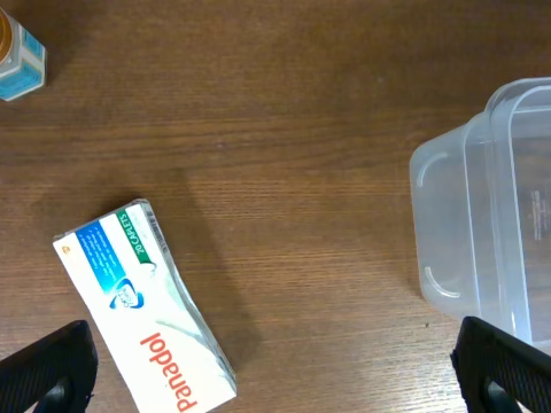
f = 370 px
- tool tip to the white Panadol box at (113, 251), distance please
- approximately 12.8cm
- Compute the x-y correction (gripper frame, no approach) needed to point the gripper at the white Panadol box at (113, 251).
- left: 8.5cm, then down: 3.2cm
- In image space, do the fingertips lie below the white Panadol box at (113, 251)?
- yes
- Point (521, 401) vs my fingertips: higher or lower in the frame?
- lower
